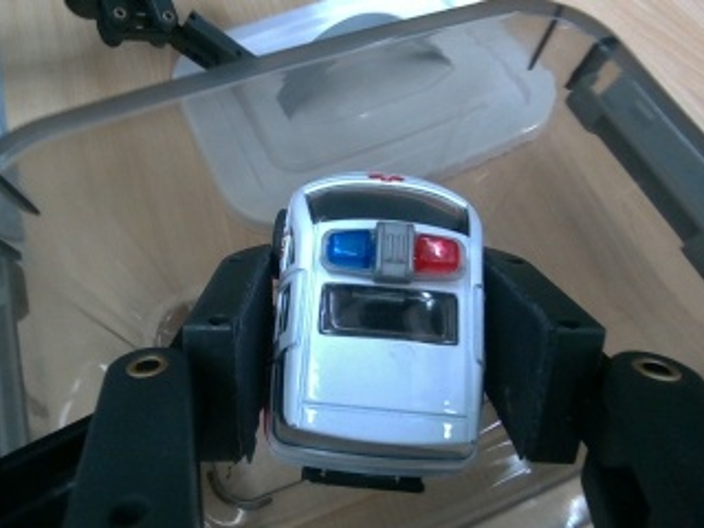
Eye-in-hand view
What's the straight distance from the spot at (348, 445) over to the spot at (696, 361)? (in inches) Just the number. 10.5
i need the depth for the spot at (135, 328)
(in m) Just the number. 0.252
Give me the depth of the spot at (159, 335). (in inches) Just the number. 9.9
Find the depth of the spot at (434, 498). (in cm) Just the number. 22.8
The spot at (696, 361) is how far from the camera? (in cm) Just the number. 26.8
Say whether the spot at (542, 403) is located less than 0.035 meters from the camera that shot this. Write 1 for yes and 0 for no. 0
